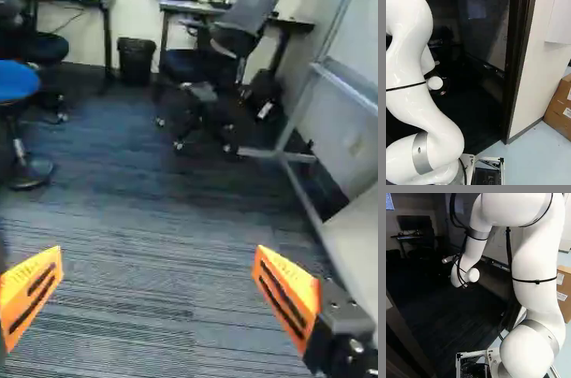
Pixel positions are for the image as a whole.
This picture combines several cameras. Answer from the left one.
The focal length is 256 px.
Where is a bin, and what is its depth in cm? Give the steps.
Pixel: (137, 60)
Edge pixels: (119, 59), (150, 64)
Span in the image = sqrt((150 - 119)**2 + (64 - 59)**2) = 31 px
Physical span ~ 31.0 cm
Distance from the camera = focal length * physical span / span in the image = 256 * 31.0 / 31 = 256.0 cm
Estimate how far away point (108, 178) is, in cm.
152.4
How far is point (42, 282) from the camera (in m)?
0.164
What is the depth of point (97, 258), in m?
1.119
